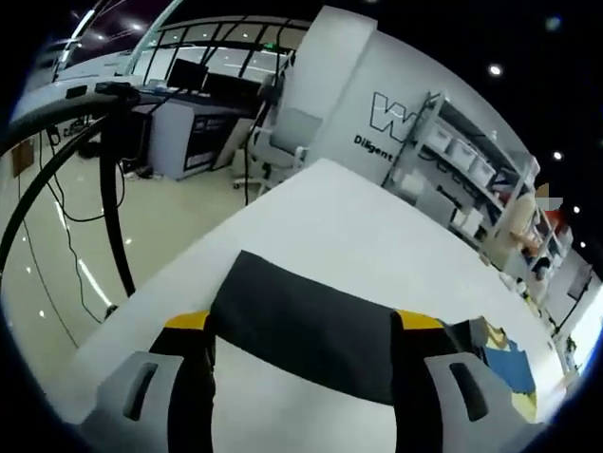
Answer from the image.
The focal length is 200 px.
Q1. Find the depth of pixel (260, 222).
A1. Approximately 26.1 centimeters.

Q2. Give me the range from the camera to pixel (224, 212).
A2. Approximately 164.3 centimeters.

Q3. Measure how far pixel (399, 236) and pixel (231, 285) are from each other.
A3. Approximately 40.1 centimeters.

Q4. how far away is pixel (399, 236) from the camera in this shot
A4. Approximately 43.5 centimeters.

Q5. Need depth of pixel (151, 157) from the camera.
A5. Approximately 149.9 centimeters.

